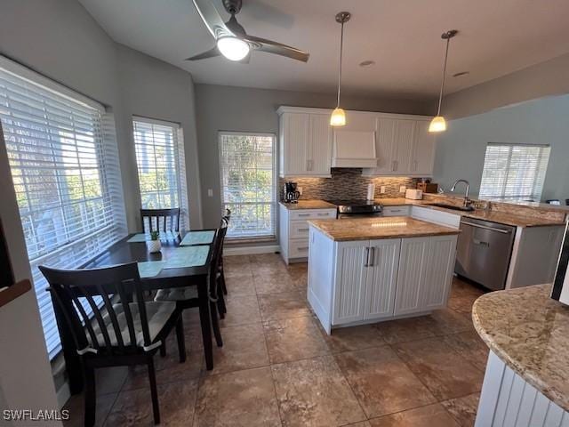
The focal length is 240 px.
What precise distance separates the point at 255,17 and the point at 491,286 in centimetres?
377

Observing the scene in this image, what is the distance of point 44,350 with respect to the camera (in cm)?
103

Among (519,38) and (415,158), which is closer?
(519,38)

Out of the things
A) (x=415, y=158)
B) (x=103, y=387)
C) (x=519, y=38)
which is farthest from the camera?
(x=415, y=158)

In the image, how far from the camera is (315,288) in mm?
2449

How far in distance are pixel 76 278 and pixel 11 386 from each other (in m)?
0.44

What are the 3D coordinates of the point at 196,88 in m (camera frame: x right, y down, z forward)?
(-1.30, -1.84, 3.52)

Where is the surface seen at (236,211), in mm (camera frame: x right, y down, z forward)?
(-803, -38, 4031)

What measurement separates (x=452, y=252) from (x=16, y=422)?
2.85 meters

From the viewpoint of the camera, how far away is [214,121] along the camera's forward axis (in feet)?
12.0

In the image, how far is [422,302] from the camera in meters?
2.25

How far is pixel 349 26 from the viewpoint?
2.12m

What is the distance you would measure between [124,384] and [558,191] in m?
6.39

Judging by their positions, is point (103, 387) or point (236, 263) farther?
point (236, 263)

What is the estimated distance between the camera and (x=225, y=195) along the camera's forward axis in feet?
12.9

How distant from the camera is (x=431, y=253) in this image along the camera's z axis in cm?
214

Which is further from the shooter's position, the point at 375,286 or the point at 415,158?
the point at 415,158

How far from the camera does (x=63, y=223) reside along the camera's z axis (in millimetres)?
1750

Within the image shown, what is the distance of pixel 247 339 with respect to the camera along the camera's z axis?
211 centimetres

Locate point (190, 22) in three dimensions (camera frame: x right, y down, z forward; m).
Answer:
(-0.82, -1.66, 2.08)

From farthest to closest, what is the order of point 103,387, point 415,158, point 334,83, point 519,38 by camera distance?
point 415,158, point 334,83, point 519,38, point 103,387

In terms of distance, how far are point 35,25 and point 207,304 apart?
82.8 inches

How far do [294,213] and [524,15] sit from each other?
9.54 feet
